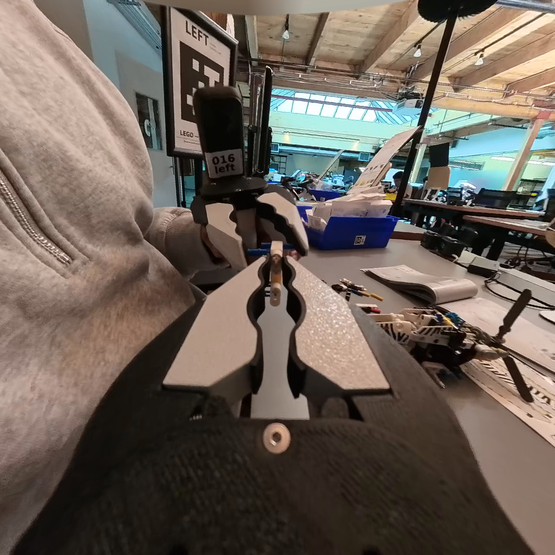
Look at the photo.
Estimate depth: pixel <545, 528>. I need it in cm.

Approx. 14 centimetres

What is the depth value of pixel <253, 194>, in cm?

Approx. 23 centimetres

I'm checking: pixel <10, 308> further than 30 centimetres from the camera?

No

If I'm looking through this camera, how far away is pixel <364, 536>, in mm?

Approx. 38 millimetres

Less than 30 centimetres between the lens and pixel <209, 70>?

No

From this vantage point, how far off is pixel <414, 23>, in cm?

Approx. 347 centimetres

